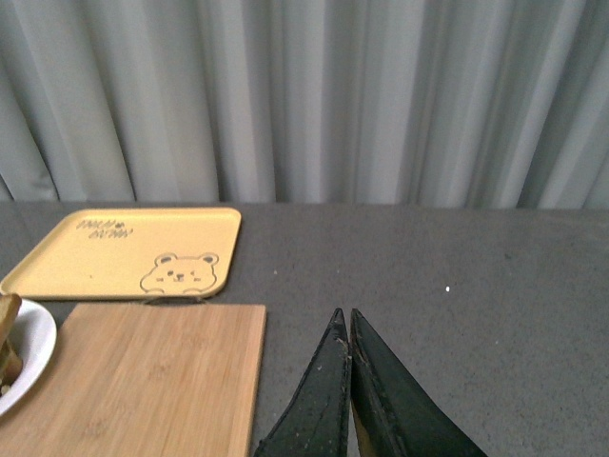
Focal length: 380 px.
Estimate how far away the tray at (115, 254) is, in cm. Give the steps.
Actual size ≈ 30.8 cm
Edge pixels: (27, 255), (232, 252)
Apparent size = √((232 - 27)² + (255 - 252)²) = 205 px
Depth = focal length × actual size / apparent size = 380 × 30.8 / 205 = 57.1 cm
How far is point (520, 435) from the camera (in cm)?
34.5
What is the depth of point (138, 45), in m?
0.575
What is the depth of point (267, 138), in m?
0.686
